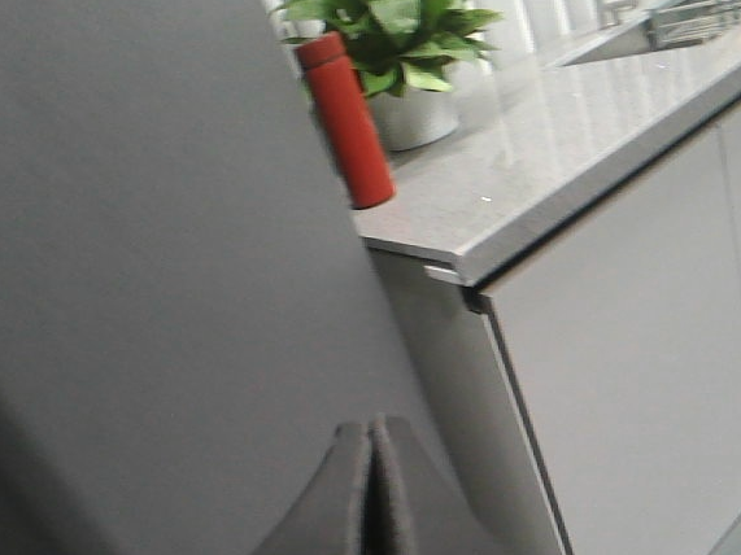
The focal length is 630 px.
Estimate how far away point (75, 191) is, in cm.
37.8
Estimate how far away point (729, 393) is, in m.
1.069
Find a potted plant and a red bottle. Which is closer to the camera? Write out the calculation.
Potted plant: at (402, 40), depth ≈ 96.0 cm
Red bottle: at (351, 119), depth ≈ 86.0 cm
Compare the depths: 86.0 < 96.0
Closer to the camera: red bottle
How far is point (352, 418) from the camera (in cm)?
59.5
